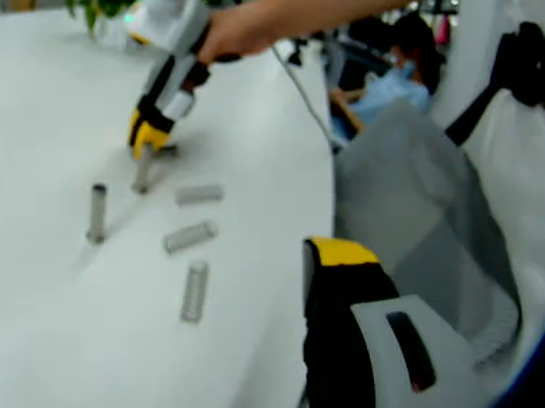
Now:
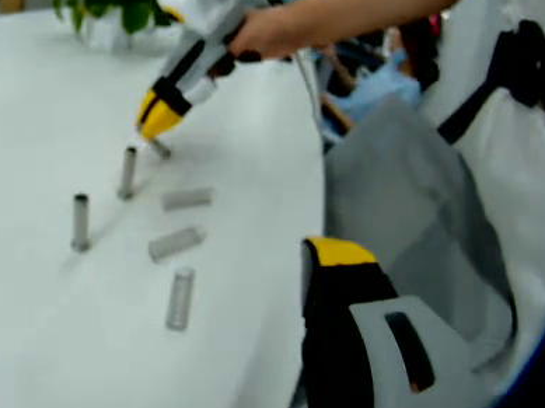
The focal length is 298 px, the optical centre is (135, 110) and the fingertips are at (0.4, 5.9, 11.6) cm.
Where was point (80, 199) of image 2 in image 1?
[98, 189]
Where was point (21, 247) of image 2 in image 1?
[29, 242]
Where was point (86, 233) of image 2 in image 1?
[102, 224]
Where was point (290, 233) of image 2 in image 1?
[300, 230]
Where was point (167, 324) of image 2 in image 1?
[181, 316]
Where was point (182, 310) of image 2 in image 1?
[196, 303]
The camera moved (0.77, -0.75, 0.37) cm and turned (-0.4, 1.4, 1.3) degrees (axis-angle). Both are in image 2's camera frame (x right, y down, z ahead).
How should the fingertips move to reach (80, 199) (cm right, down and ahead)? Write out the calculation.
Same point in image 1: (98, 189)
Lens distortion: too large to triangulate
Depth ≈ 20.9 cm
Right of the camera ≈ -4.0 cm
Down from the camera ≈ 6.6 cm
From the fingertips = (right, down, depth) − fingertips = (-4.0, 6.6, 20.9) − (0.4, 5.9, 11.6) = (-4.4, 0.7, 9.3) cm
Would the fingertips close on that exact spot? no
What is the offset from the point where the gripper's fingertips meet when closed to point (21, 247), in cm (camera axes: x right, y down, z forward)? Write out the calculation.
Same point in image 1: (29, 242)
Lens distortion: too large to triangulate
Depth ≈ 21.8 cm
Right of the camera ≈ -9.5 cm
Down from the camera ≈ 11.5 cm
From the fingertips = (right, down, depth) − fingertips = (-9.5, 11.5, 21.8) − (0.4, 5.9, 11.6) = (-9.9, 5.6, 10.2) cm
Would the fingertips close on that exact spot? no
